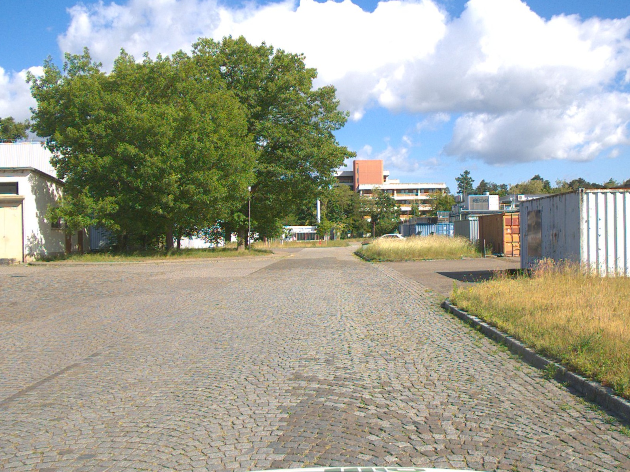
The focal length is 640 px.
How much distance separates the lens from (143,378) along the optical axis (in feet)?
23.6

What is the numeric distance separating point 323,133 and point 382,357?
4701 cm

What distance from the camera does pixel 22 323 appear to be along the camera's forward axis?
12.8 meters

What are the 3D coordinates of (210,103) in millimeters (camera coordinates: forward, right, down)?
(42260, -6889, -8330)

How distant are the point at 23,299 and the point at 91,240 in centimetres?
3423

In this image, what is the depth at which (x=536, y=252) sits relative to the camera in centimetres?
2174

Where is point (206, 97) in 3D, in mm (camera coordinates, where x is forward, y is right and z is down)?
(42394, -7175, -8749)

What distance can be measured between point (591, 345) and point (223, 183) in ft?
118

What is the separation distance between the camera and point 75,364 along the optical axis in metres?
8.29

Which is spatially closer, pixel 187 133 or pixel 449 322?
pixel 449 322

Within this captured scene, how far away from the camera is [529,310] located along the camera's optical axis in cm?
1043

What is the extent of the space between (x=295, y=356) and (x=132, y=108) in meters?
32.7

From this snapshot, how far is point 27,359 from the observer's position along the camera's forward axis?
29.3ft

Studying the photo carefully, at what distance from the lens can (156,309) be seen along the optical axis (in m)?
14.2

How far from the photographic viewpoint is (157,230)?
163 ft

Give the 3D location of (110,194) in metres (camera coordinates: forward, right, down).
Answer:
(40.63, -12.88, -2.49)

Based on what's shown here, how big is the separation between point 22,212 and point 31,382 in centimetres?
3598

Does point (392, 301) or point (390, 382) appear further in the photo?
point (392, 301)

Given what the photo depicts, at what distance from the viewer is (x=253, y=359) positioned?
806 cm

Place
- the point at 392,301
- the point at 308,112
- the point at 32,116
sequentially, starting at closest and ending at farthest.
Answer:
1. the point at 392,301
2. the point at 32,116
3. the point at 308,112

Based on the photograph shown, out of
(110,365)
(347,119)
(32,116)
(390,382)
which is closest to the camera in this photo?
(390,382)

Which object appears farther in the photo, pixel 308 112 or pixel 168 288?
pixel 308 112

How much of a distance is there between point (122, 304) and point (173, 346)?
6752mm
